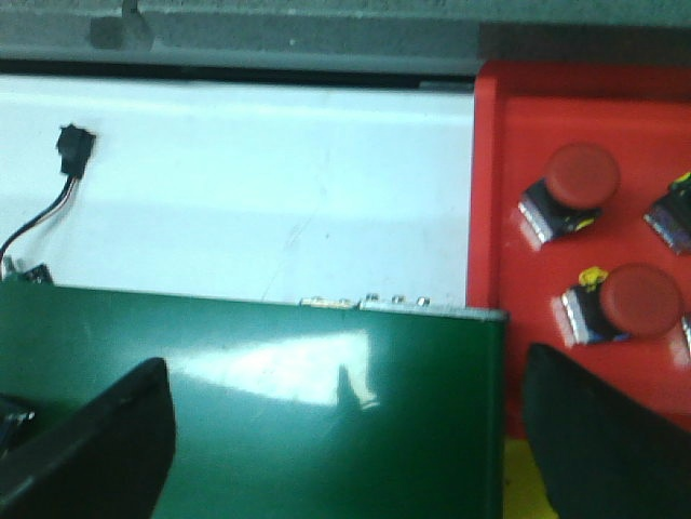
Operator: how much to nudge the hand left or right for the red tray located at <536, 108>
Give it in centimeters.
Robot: right by 13.6 cm
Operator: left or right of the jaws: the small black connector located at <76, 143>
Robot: left
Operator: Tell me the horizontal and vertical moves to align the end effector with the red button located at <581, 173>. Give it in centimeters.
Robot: right by 12.6 cm, up by 0.8 cm
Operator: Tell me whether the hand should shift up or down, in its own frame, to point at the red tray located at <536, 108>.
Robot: up
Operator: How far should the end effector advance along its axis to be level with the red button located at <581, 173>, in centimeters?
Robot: 18.0 cm
